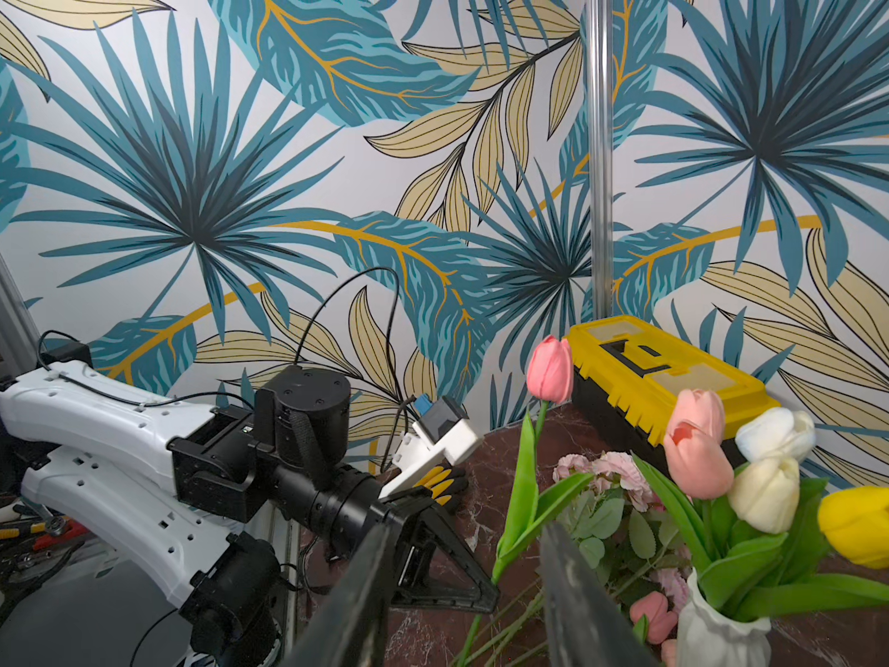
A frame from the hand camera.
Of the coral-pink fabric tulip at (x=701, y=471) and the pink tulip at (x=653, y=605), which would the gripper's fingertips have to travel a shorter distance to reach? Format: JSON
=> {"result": "coral-pink fabric tulip"}
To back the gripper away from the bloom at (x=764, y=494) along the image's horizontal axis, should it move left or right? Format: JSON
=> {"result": "left"}
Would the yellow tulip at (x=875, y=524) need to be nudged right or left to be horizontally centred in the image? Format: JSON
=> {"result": "left"}
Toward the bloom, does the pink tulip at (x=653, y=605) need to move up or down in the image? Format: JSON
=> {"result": "up"}
